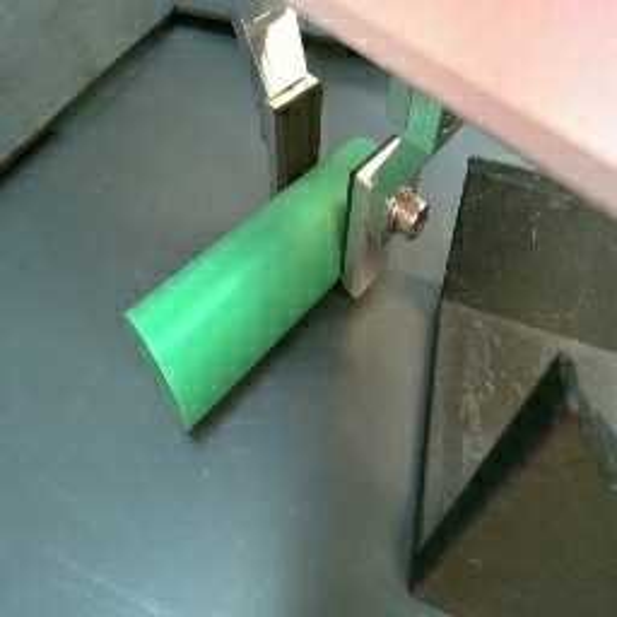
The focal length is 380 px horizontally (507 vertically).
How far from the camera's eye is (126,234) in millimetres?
165

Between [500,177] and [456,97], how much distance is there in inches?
3.20

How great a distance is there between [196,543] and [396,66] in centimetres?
10.1

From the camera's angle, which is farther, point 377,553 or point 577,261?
point 577,261

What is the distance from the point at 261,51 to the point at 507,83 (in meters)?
0.094

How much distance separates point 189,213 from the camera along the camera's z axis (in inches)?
6.80

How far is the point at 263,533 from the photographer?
106 mm

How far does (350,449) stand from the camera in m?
0.119

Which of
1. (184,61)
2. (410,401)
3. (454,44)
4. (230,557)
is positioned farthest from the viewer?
(184,61)

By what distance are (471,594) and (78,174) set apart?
0.676 ft

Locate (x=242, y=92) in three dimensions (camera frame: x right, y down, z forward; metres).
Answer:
(-0.036, -0.100, 0.229)

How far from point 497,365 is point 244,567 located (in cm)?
9.4

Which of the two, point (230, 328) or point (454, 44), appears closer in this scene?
point (454, 44)

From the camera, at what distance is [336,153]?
157 millimetres

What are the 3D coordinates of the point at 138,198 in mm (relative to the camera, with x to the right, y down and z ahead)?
(-77, -40, 177)

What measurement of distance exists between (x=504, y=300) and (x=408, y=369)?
0.041 meters

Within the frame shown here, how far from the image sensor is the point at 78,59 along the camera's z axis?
21.2cm

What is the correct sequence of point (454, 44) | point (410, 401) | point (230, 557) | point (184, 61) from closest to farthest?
point (454, 44), point (230, 557), point (410, 401), point (184, 61)

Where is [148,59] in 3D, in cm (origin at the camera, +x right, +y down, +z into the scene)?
(-10.2, -12.6, 24.9)

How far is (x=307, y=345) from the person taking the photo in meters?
0.138

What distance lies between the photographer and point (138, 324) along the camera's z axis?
11.1 centimetres

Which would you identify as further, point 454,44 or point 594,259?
point 594,259

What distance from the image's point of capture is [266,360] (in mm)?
134
